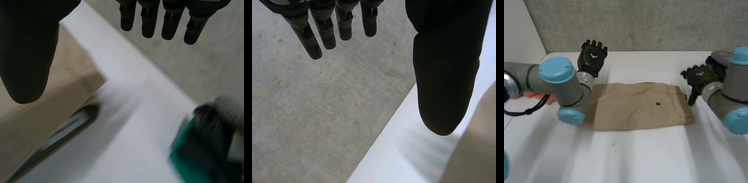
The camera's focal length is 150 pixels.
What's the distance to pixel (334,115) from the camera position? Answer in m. 0.549 m
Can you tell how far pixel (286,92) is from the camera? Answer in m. 0.514 m
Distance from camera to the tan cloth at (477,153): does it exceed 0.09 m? yep
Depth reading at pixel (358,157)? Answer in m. 0.565 m
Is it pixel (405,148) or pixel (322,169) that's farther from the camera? pixel (322,169)
